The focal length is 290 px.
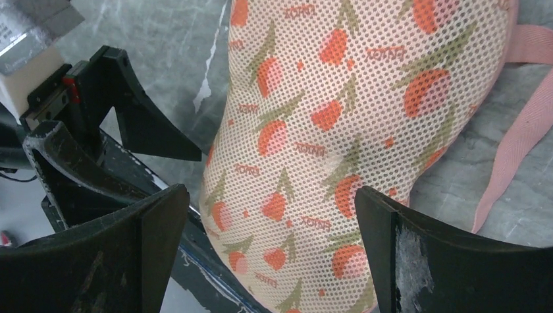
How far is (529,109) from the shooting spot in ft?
0.55

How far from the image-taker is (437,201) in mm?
203

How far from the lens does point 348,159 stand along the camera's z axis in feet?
0.60

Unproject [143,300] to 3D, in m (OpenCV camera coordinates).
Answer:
(-0.048, 0.051, 0.102)

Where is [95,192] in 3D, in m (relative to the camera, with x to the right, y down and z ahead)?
(-0.123, 0.025, 0.195)

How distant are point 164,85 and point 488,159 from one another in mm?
309

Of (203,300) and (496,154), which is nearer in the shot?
(496,154)

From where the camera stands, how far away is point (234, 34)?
21.3 centimetres

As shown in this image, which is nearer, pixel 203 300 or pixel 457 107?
pixel 457 107

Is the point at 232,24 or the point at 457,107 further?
the point at 232,24

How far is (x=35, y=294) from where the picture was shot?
6.0 centimetres

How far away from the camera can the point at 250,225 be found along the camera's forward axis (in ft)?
0.75

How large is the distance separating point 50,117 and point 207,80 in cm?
13.9

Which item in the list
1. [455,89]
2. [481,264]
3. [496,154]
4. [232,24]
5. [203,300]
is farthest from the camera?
[203,300]

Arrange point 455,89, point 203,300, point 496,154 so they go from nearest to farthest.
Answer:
point 455,89 → point 496,154 → point 203,300

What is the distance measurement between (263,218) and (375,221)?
118mm

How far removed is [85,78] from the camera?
0.678 feet

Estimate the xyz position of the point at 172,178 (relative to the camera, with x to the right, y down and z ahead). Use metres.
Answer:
(-0.124, 0.027, 0.345)

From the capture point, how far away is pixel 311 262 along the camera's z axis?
0.21 m

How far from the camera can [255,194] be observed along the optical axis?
22.0cm

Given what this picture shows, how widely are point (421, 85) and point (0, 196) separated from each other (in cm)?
86.9

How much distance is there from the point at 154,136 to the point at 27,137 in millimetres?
125

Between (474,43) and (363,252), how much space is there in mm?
138
